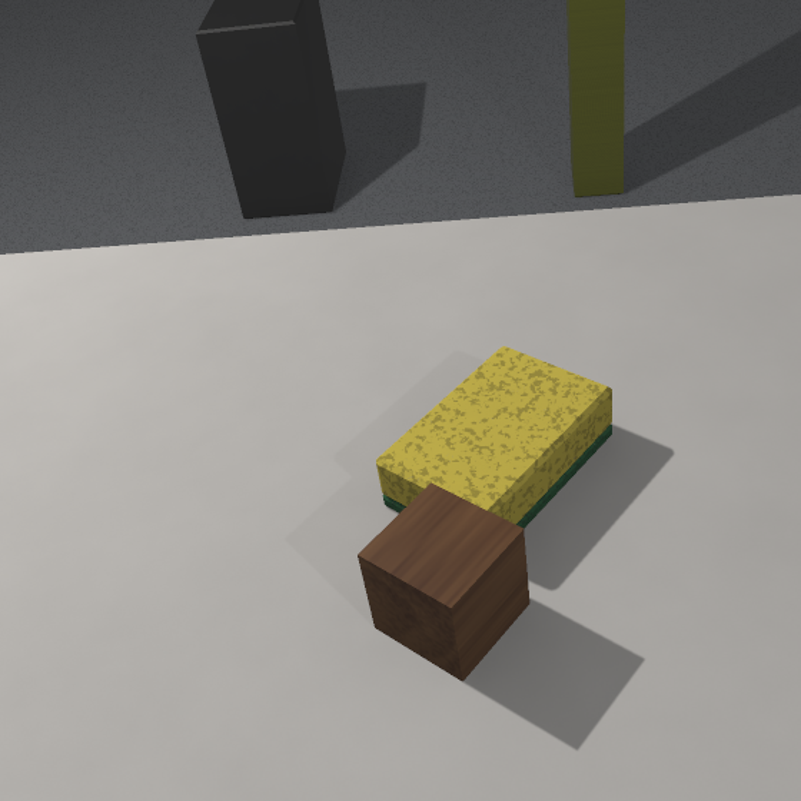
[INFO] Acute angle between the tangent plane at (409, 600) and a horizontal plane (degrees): 90°
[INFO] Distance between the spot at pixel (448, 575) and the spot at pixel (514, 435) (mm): 87 mm
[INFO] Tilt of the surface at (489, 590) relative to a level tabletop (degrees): 90°
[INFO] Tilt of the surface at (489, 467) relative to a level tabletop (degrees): 0°
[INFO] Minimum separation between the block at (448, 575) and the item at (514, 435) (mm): 7 mm
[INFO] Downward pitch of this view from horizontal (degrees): 40°
